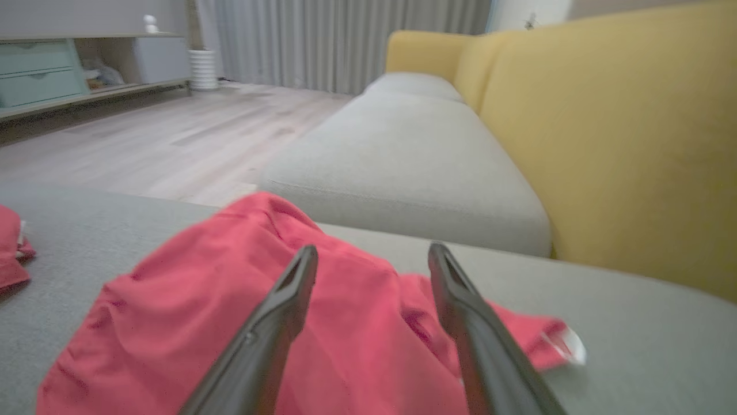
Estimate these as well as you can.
### Give the depth of the red cloth located at (201, 312) relative to the camera.
(A) 17.8cm (B) 25.8cm (C) 37.3cm (D) 12.3cm
D

### Depth to pixel (61, 311), please.
(A) 19.1cm (B) 32.2cm
A

### Tell me the distance between pixel (61, 311) and the red cloth located at (201, 312).
(A) 16.2cm (B) 22.8cm (C) 11.6cm (D) 8.2cm
A

### Tell me the distance from the viewpoint to pixel (522, 254).
(A) 11.1cm (B) 100.8cm (C) 23.1cm (D) 48.3cm
D

### Is pixel (107, 106) nearer the camera than pixel (392, 185), or is it the reverse?
(A) pixel (392, 185) (B) pixel (107, 106)
A

### Is pixel (606, 67) further away from the camera than pixel (438, 399)?
(A) Yes (B) No
A

### Find the distance between pixel (302, 40) and the camera.
(A) 1714.1cm (B) 304.8cm (C) 542.0cm (D) 963.9cm
B

### how far away is pixel (392, 185) from pixel (522, 254)
(A) 12.6cm (B) 25.2cm
B

